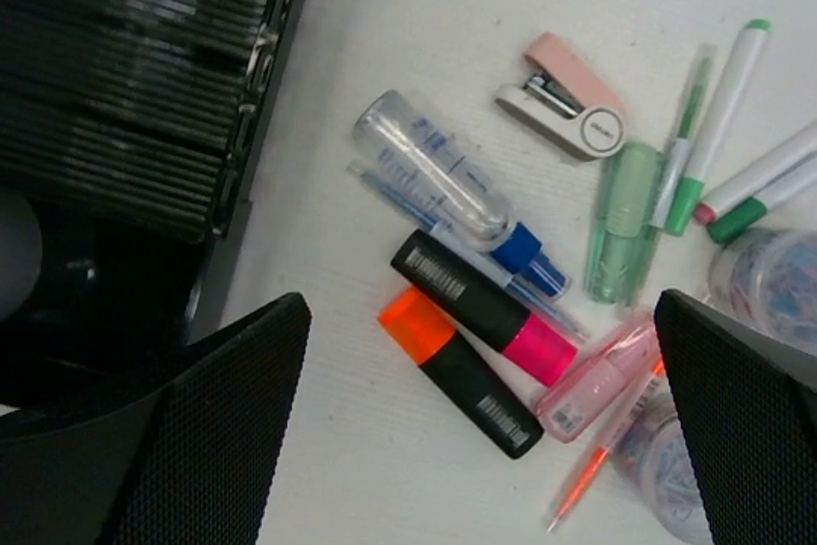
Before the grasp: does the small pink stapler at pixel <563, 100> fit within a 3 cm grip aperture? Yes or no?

No.

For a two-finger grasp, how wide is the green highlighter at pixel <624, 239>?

3.4 cm.

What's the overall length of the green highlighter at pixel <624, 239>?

8.3 cm.

